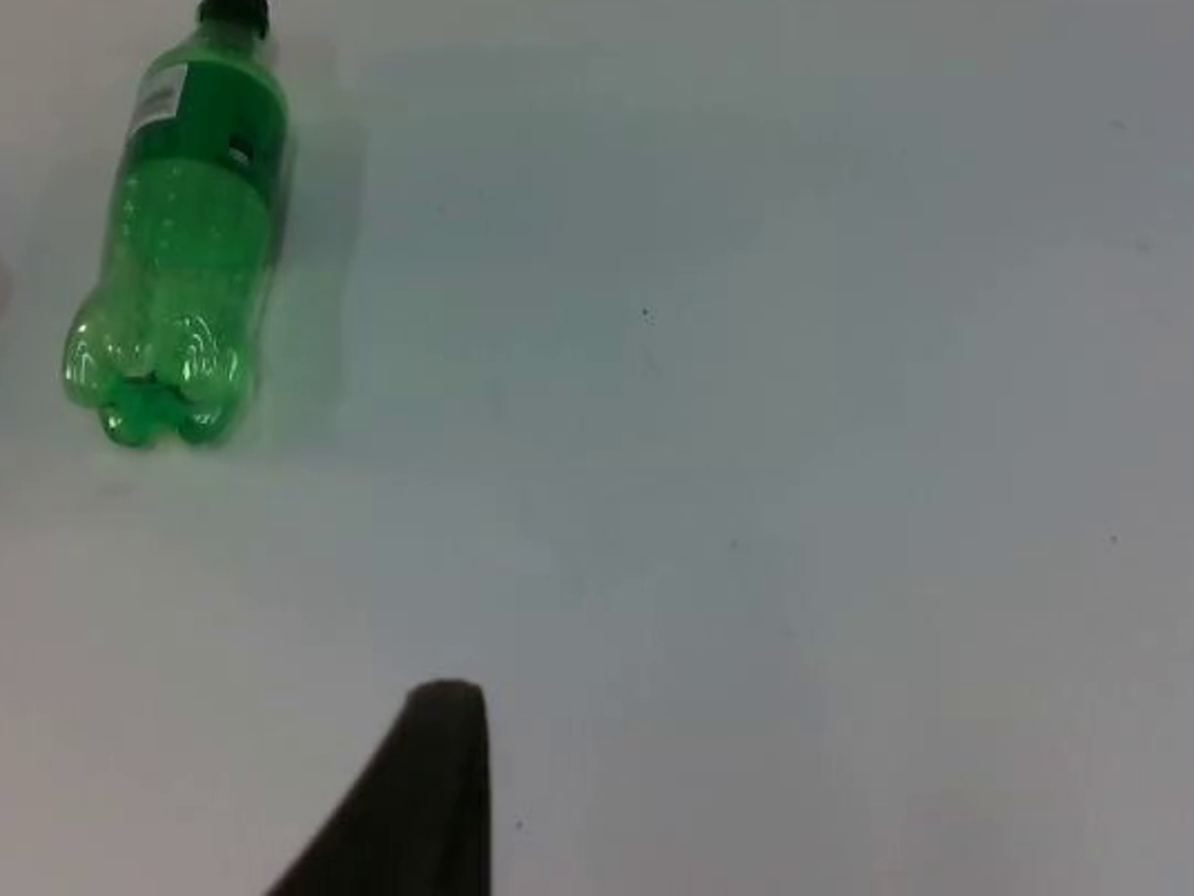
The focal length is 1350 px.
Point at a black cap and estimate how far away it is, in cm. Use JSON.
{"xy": [230, 3], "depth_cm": 59.8}
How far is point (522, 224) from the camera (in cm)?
56.3
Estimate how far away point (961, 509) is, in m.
0.465
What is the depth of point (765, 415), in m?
0.494
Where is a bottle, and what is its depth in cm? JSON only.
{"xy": [161, 337], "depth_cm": 46.9}
